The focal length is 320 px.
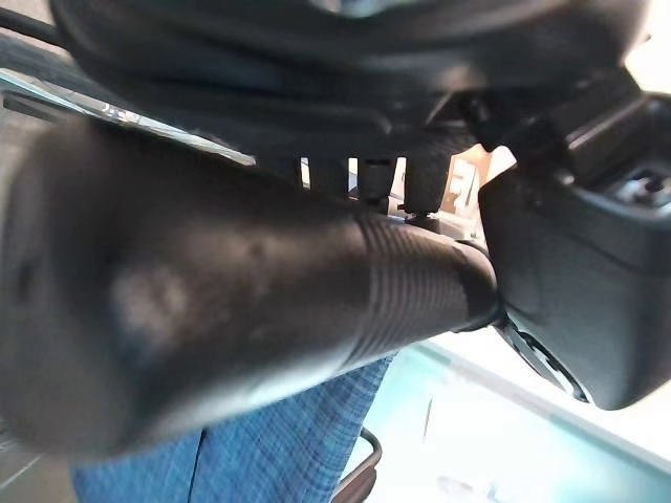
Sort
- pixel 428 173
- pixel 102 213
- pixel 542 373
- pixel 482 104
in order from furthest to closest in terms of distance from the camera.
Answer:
1. pixel 428 173
2. pixel 542 373
3. pixel 482 104
4. pixel 102 213

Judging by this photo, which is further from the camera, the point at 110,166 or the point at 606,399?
the point at 606,399

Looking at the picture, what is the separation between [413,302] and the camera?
2.84 inches

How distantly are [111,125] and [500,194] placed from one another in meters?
0.073

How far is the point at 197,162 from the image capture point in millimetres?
50

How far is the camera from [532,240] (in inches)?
2.81

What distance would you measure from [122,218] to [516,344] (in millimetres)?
98

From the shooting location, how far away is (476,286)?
90 mm

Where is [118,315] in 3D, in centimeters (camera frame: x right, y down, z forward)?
(-3.0, 0.7, 4.1)

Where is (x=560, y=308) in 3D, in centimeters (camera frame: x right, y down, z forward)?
(4.8, 1.1, 7.3)

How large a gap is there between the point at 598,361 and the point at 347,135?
2.97 inches

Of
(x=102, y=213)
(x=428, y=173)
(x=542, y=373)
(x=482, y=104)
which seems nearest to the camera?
(x=102, y=213)

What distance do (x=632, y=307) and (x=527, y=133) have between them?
0.132 ft

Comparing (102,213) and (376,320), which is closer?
(102,213)

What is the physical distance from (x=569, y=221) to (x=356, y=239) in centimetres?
4.3

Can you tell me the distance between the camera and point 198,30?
0.142 ft

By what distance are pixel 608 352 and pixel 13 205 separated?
111 millimetres

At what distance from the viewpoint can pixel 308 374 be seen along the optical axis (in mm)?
61

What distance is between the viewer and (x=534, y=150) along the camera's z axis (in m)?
0.065

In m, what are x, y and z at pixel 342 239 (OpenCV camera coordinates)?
(-0.002, -0.005, 0.060)

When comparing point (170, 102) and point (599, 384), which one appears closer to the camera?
point (170, 102)

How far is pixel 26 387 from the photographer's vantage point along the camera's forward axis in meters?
0.044

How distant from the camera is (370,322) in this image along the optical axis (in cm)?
6.4
